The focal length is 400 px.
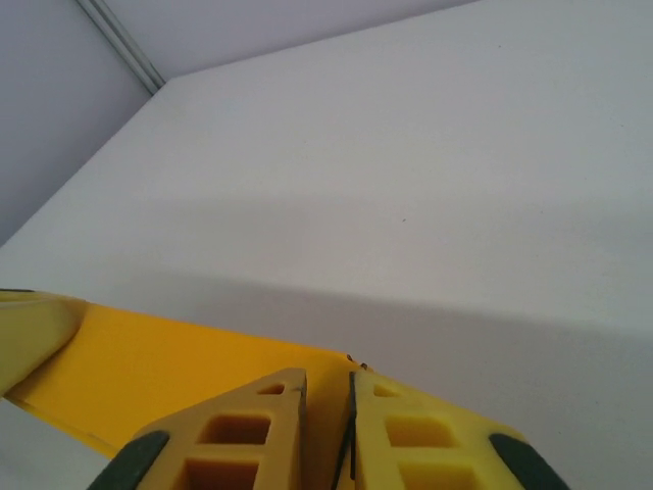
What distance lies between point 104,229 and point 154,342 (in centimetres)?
37.6

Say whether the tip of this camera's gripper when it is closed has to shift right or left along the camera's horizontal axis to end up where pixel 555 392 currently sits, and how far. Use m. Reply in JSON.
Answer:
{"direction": "right", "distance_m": 0.097}

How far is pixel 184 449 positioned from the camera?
61mm

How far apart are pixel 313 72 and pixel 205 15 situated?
8.96 inches

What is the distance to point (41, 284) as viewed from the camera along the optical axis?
439 mm

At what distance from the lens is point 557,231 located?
8.56 inches

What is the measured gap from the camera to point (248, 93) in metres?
0.539

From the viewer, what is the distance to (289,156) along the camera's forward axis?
0.387 metres

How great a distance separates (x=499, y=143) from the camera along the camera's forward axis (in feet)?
0.915

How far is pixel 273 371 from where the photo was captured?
0.376 feet

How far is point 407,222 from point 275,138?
0.213 m

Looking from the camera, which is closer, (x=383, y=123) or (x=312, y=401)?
(x=312, y=401)

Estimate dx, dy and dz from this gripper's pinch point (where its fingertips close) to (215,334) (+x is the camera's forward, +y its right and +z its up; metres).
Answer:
(0.042, -0.039, 0.005)

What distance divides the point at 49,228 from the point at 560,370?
609 mm

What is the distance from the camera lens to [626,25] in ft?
0.990

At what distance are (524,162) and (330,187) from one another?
0.145 m

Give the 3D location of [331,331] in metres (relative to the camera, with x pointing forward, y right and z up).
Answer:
(0.238, 0.001, -0.052)

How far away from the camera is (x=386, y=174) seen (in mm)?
309

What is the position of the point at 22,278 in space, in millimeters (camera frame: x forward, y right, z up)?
(471, -365, -40)

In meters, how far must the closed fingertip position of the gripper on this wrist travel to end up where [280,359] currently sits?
0.028

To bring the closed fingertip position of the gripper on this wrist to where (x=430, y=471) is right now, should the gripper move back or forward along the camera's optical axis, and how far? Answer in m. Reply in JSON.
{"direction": "back", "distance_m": 0.035}

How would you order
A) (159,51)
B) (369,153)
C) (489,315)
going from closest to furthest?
(489,315) → (369,153) → (159,51)

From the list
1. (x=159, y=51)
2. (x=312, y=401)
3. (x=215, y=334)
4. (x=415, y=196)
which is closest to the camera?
(x=312, y=401)

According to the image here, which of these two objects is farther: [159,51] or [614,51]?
[159,51]

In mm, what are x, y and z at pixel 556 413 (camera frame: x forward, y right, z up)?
(165, 95, -71)

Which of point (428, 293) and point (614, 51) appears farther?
point (614, 51)

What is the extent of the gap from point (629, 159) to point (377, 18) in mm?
367
